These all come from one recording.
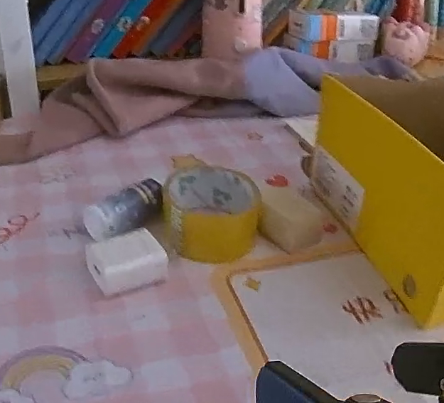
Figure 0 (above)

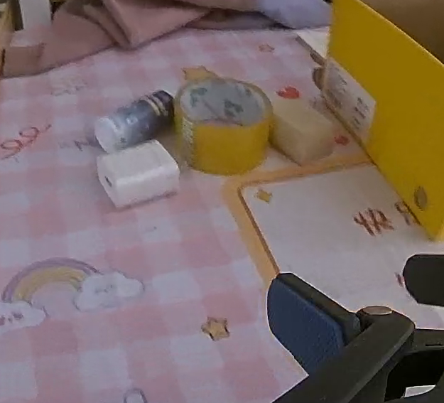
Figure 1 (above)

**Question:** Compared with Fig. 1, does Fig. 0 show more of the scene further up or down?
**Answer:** up

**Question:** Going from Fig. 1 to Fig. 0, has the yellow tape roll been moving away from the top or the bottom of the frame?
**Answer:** the top

